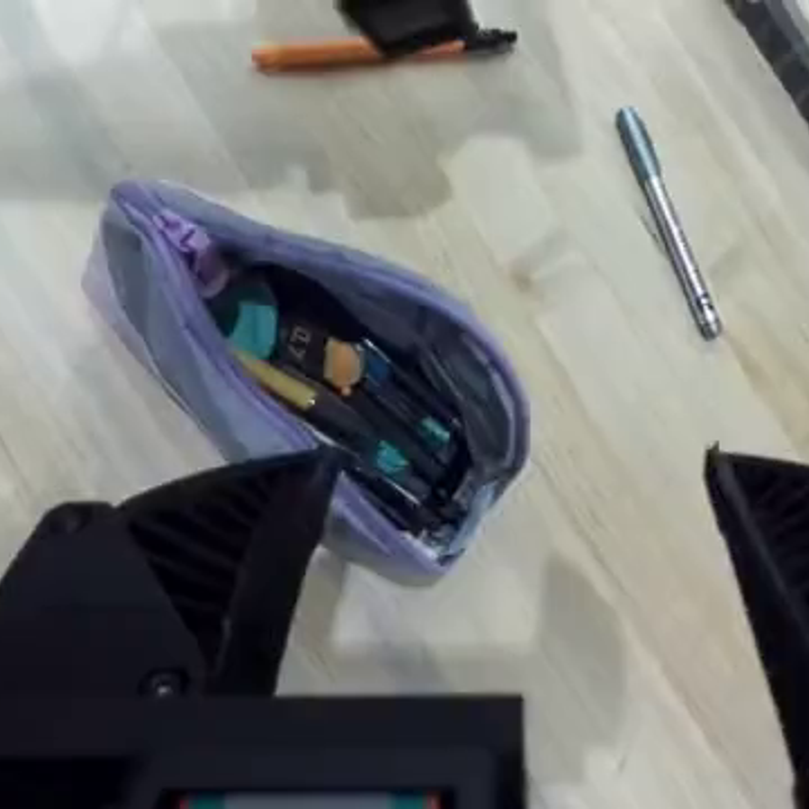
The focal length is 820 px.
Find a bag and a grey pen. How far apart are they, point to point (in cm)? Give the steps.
Bag: pixel (324, 385), depth ≈ 37.8 cm
Grey pen: pixel (668, 221), depth ≈ 47.2 cm
Gap across the image ≈ 20.0 cm
Depth gap = 47.2 - 37.8 = 9.4 cm
Straight-line distance = √(gap across the image² + depth gap²) = √(20.0² + 9.4²) = 22.1 cm
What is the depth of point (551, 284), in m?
0.45
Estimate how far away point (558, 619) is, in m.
0.42
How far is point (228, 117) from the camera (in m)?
0.43
